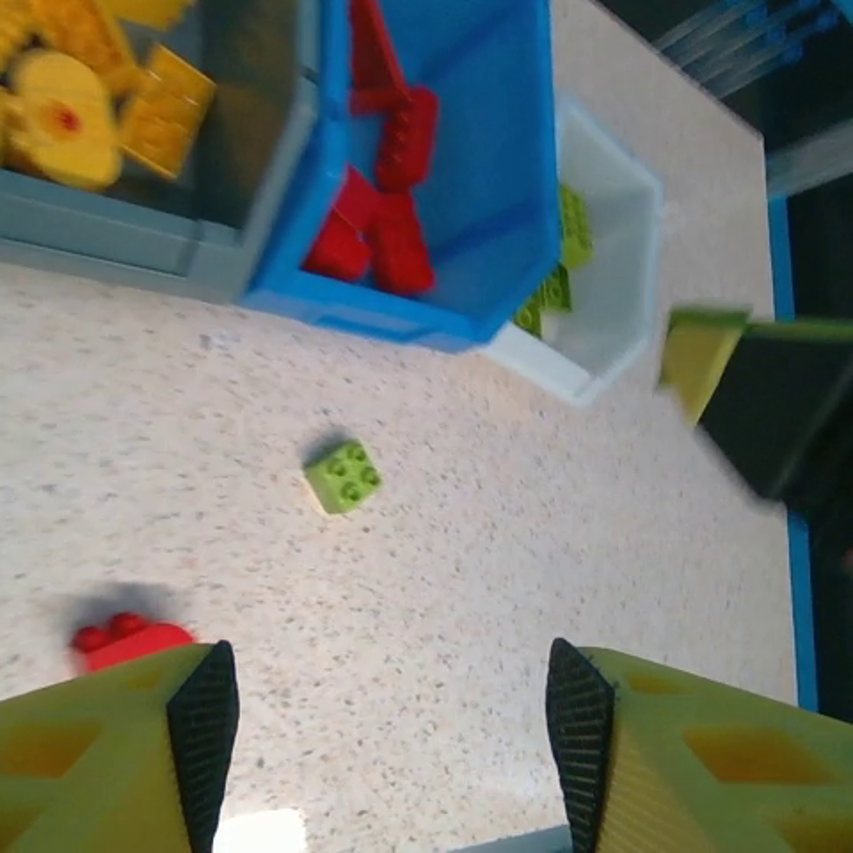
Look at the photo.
Order the white tray and the yellow legos by distance to the camera: which is closest?
Answer: yellow legos
Quick check: how far is the grey bin located at <47, 214> from the yellow legos located at <64, 116> in metres? Number only.
Answer: 0.061
Estimate, in the real 3D scene, the distance from the single light green lego located at <345, 477> to the blue bin located at <500, 160>. (Unit: metres) Number only.
Answer: 0.209
From the camera, how far is the red lego located at <132, 637> in metres? Number only.
Answer: 0.298
